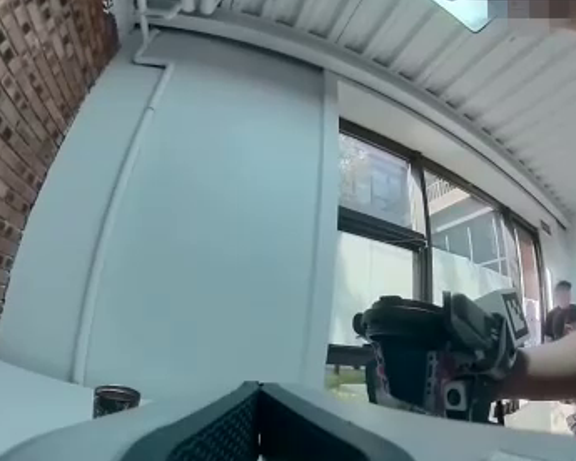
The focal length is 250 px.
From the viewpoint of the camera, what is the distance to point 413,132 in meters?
1.915

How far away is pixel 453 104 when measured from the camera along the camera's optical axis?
1886mm

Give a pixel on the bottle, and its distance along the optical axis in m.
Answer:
[117, 401], 0.289 m

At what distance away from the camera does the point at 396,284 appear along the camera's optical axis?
5.469 ft

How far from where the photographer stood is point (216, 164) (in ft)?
3.628

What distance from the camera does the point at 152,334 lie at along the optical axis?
2.597 feet

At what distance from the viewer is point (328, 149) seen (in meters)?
1.350

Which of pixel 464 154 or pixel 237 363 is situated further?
pixel 464 154

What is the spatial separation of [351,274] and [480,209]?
1860 millimetres

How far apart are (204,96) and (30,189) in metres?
0.939

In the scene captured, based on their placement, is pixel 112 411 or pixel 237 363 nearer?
pixel 112 411

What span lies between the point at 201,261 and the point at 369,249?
3.763 ft

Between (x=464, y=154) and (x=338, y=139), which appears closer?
(x=338, y=139)

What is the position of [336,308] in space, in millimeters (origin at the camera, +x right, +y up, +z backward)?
(294, -456, -1452)

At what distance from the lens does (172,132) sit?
1.085 metres

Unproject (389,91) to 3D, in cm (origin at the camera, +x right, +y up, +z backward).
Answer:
(73.7, 99.9, -168.4)

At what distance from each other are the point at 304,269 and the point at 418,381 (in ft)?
2.826

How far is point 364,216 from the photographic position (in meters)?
1.619
